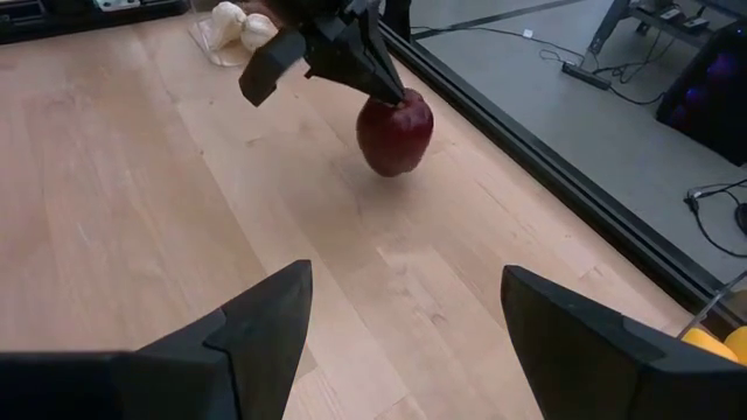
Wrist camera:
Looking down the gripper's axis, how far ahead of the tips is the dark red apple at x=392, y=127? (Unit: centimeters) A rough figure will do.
approximately 25 cm
